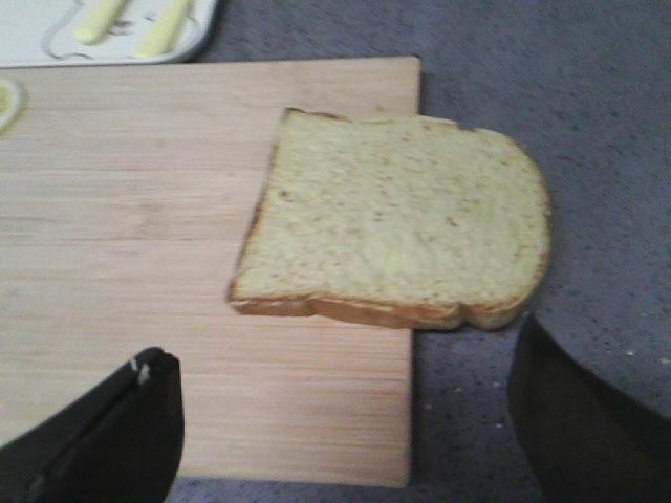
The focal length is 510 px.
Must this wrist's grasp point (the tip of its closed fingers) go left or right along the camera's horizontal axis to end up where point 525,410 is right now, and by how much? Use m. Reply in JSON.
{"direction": "right", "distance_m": 0.037}

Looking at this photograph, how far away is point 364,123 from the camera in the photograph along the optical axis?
0.281 metres

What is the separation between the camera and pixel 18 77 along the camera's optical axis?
1.127ft

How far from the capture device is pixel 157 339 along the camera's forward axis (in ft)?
0.818

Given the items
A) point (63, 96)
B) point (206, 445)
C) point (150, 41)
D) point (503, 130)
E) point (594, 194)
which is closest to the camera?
point (206, 445)

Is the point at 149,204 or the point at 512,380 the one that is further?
the point at 149,204

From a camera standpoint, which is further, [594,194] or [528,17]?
[528,17]

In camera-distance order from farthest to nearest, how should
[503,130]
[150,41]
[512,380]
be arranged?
1. [150,41]
2. [503,130]
3. [512,380]

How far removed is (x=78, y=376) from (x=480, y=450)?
0.612ft

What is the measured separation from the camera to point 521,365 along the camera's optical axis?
0.109 m

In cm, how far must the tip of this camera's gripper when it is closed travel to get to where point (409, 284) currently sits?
11.9

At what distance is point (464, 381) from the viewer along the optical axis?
0.240m

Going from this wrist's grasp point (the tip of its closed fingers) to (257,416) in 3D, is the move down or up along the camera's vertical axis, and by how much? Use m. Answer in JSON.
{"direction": "down", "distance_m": 0.046}

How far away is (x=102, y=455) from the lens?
8.3cm

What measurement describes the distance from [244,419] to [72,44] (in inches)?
11.87

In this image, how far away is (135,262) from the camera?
0.885ft

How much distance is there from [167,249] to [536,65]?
0.250 metres

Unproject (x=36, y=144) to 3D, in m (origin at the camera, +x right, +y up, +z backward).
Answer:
(-0.179, 0.058, -0.315)

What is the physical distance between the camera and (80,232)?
0.925 ft

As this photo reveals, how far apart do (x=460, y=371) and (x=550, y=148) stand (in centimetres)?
14.1

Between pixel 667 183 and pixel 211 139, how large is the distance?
0.829ft

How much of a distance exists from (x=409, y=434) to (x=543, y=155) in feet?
0.571

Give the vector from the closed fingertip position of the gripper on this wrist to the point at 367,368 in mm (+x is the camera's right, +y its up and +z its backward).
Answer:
(13, -26, -116)

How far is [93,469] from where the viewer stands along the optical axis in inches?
3.18

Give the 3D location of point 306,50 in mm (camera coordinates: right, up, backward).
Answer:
(-17, 128, -352)

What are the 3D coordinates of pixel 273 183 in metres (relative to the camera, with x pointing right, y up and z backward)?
(-0.031, 0.029, -0.267)

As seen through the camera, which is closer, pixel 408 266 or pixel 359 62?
pixel 408 266
